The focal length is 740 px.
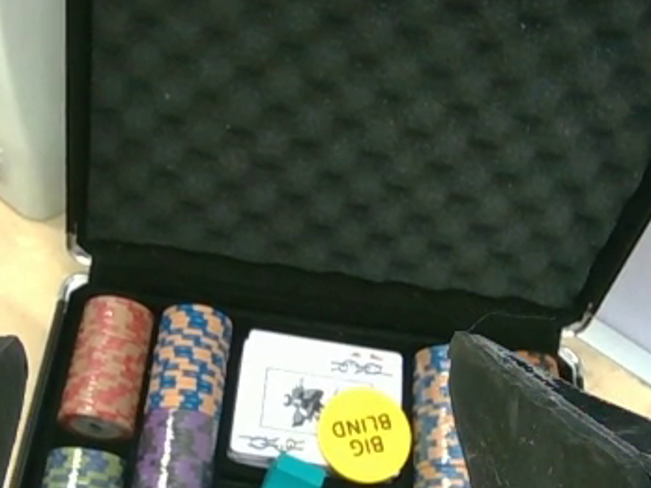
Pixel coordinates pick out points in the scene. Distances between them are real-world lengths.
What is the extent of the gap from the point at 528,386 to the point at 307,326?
1.009 feet

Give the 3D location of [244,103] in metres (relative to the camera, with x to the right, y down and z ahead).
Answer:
(-0.040, -0.068, 0.360)

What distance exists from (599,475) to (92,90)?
0.31 meters

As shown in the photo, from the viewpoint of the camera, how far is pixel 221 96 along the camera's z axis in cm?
35.7

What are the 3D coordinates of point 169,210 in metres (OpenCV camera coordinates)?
(-0.085, -0.018, 0.396)

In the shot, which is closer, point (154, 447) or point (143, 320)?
point (154, 447)

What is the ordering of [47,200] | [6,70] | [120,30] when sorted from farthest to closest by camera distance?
1. [47,200]
2. [6,70]
3. [120,30]

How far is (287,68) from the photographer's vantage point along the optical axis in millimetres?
350

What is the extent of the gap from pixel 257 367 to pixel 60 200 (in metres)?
0.17

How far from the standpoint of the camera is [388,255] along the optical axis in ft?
1.38

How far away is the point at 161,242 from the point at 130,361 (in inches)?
2.86

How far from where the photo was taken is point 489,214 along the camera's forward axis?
0.41 metres

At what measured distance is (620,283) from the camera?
1.611 feet

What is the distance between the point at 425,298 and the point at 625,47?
0.538 feet

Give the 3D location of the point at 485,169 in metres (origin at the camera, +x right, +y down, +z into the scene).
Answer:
(0.081, -0.038, 0.389)

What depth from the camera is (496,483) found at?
125 millimetres

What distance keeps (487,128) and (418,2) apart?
0.07 meters

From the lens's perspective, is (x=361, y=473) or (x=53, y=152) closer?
(x=361, y=473)

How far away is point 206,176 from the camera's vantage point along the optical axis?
385 mm

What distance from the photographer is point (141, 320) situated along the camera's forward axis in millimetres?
387

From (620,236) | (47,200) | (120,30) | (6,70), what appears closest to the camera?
(120,30)

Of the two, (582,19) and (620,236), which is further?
(620,236)

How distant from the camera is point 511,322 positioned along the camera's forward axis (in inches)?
17.00
